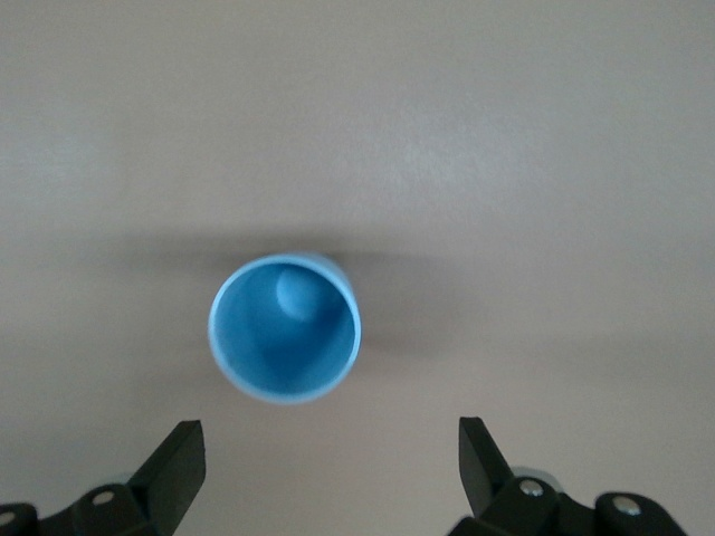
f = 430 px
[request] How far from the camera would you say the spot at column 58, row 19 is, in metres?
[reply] 0.298 m.
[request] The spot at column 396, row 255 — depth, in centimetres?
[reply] 32.0 cm.
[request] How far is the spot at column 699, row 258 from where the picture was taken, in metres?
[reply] 0.312 m.
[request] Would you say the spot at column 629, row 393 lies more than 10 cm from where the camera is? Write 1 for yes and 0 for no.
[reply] 1
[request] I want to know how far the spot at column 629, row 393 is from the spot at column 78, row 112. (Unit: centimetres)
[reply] 46.1 cm.
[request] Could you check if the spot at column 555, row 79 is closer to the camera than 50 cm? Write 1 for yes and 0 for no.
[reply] 1
